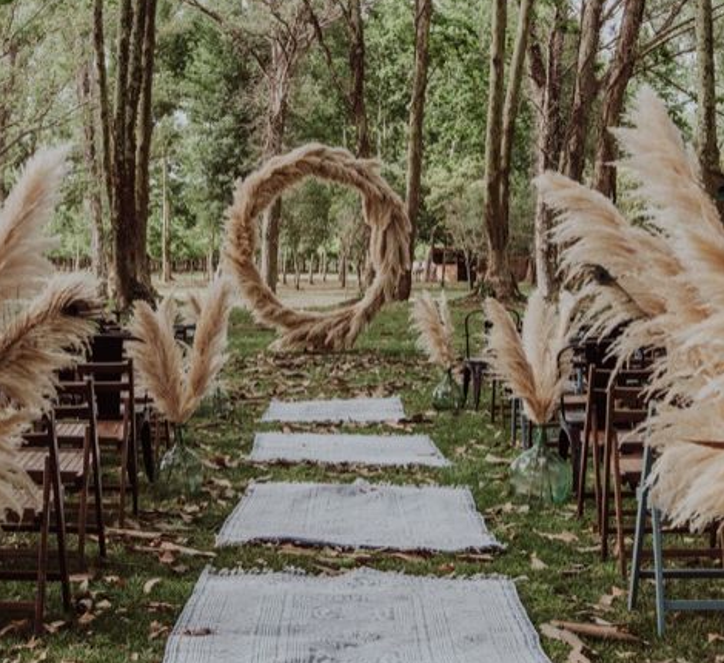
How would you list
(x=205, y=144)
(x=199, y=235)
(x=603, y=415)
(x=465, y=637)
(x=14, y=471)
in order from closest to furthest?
1. (x=14, y=471)
2. (x=465, y=637)
3. (x=603, y=415)
4. (x=205, y=144)
5. (x=199, y=235)

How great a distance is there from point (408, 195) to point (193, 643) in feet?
55.6

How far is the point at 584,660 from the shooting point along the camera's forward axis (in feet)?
15.1

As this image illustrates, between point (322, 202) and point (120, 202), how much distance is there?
23.9 meters

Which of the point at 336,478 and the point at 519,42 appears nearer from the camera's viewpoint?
the point at 336,478

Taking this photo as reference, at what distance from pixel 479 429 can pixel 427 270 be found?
3254 cm

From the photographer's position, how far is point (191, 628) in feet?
16.3

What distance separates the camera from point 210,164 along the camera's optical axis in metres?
37.3

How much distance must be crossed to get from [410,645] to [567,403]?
3690 mm

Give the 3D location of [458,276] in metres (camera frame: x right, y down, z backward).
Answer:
(4.09, -2.33, -50.85)

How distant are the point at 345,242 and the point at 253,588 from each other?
35.3 meters

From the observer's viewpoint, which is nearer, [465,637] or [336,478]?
[465,637]

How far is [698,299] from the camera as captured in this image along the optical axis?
3485 mm

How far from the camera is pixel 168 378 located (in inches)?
305

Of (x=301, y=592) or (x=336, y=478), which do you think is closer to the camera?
(x=301, y=592)

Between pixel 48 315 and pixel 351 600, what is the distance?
2.59 meters

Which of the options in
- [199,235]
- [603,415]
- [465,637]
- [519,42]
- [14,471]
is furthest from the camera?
[199,235]

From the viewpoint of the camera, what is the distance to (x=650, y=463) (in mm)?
5563

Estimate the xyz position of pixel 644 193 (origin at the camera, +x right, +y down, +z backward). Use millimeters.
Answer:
(861, -420, -3634)

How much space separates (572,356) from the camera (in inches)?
318

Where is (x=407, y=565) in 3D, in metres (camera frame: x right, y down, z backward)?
(0.23, 1.20, -6.19)

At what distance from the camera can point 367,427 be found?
11.2m

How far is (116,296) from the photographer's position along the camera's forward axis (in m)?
16.5
